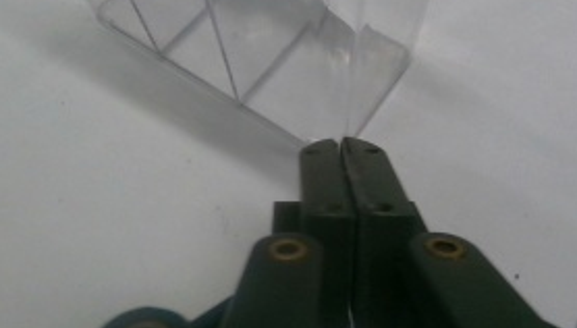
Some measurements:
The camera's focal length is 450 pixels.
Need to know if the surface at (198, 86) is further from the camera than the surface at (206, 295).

Yes.

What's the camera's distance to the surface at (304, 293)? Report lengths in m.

0.063 meters.

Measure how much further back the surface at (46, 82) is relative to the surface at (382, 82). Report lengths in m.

0.026 meters.

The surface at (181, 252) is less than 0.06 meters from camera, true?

No.

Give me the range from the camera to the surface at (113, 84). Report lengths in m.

0.182 meters.

